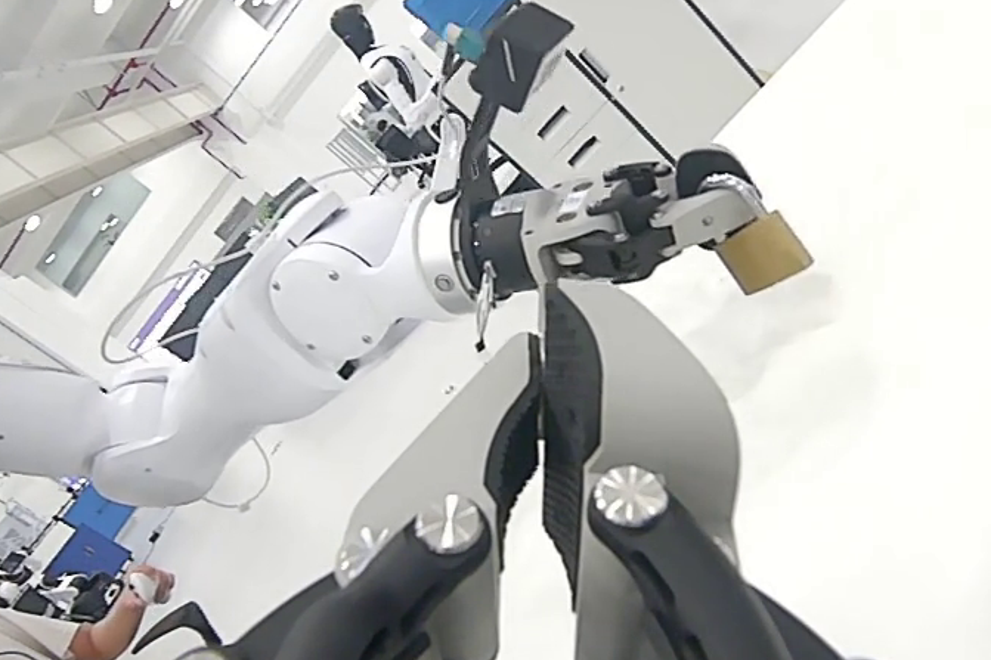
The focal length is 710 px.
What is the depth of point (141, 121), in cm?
602.6
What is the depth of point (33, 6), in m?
4.89
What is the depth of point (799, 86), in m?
0.56
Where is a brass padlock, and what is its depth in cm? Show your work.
Location: (767, 253)
Edge pixels: (732, 275), (794, 236)
Size in the image = √((794 − 732)² + (275 − 236)²) = 73 px
True size ≈ 3.8 cm
Depth = focal length × true size / size in the image = 710 × 3.8 / 73 = 37.0 cm
